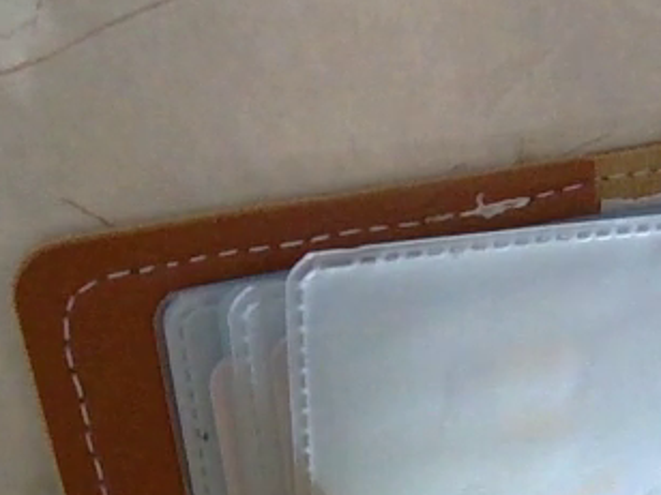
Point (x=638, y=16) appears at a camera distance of 87 mm.
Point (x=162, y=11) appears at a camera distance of 75 mm.
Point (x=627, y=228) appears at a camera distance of 79 mm.
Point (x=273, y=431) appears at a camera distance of 78 mm.
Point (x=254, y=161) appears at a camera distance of 80 mm.
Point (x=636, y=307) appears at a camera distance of 81 mm.
